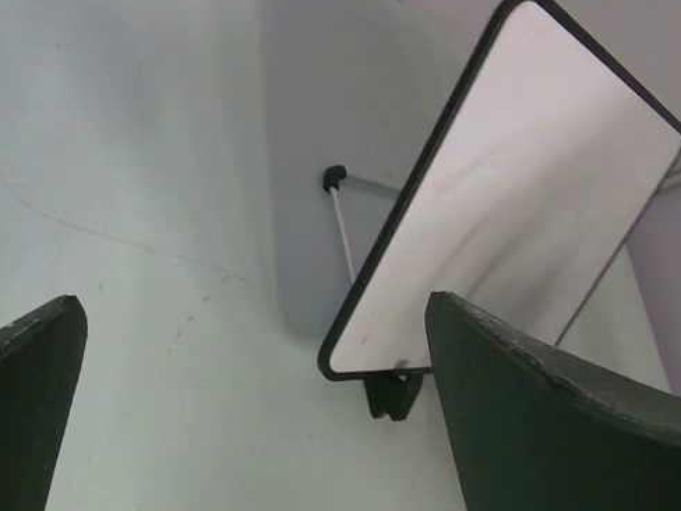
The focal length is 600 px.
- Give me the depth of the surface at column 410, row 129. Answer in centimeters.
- approx. 54.9 centimeters
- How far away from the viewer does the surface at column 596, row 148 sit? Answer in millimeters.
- approx. 388 millimeters
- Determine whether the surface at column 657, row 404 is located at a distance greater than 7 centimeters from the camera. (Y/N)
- Y
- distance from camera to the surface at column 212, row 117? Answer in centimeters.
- approx. 35.3 centimeters
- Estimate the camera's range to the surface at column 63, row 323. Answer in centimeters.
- approx. 12.6 centimeters
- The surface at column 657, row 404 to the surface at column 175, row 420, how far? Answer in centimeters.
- approx. 21.9 centimeters
